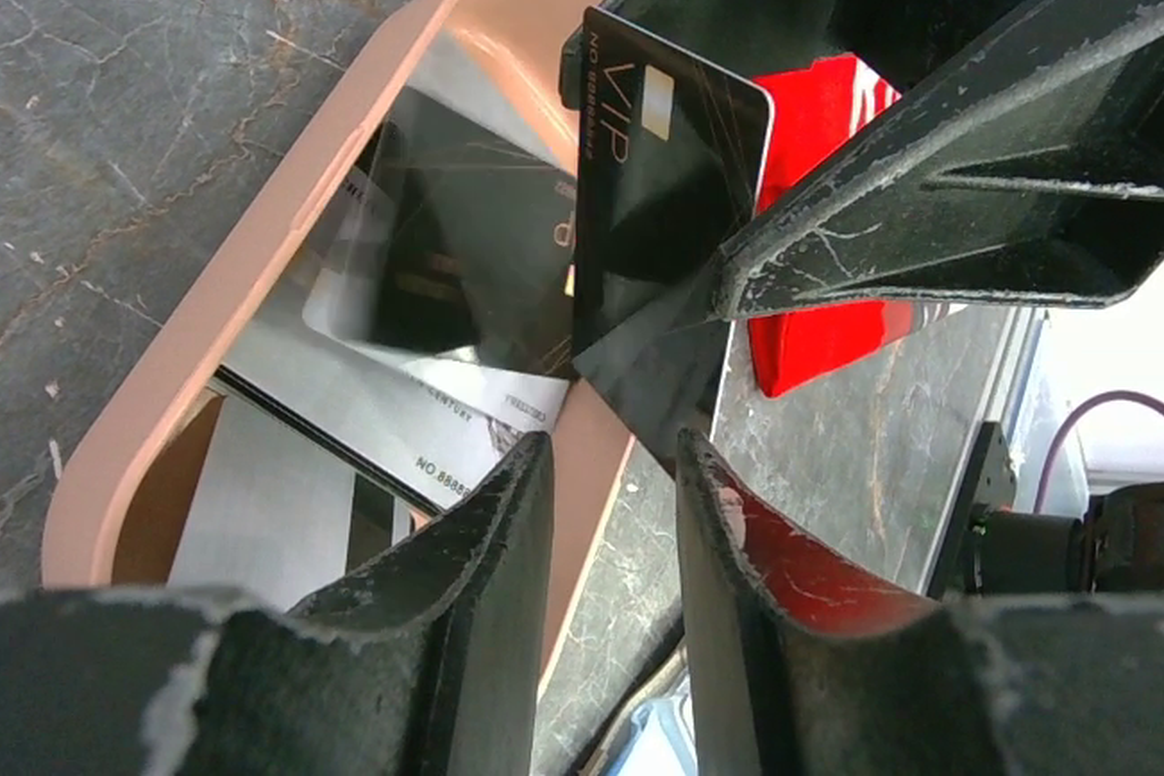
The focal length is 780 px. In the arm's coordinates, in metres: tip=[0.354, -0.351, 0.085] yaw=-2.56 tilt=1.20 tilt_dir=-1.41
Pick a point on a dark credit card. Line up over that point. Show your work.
Dark credit card: at (674, 118)
Where the gripper would land: (439, 448)
Offset right in the picture ~ -0.013 m (measured in the arm's xy plane; from this camera angle, the point appears right of the landing spot)
Offset up in the picture ~ 0.054 m
Picture right, in the arm's axes = (cos(yaw), sin(yaw)) = (cos(-2.56), sin(-2.56)) = (-0.836, -0.549)
Picture up, in the arm's axes = (-sin(yaw), cos(yaw)) = (0.549, -0.836)
Move = offset right * picture right + offset up * picture up = -0.013 * (-0.836, -0.549) + 0.054 * (0.549, -0.836) = (0.041, -0.038) m
New position = tip + move = (0.354, -0.351) + (0.041, -0.038) = (0.395, -0.389) m
Length of the move = sqrt(0.041**2 + (-0.038)**2) = 0.056 m
Already lined up (within 0.02 m)? 0.056 >= 0.02, so no
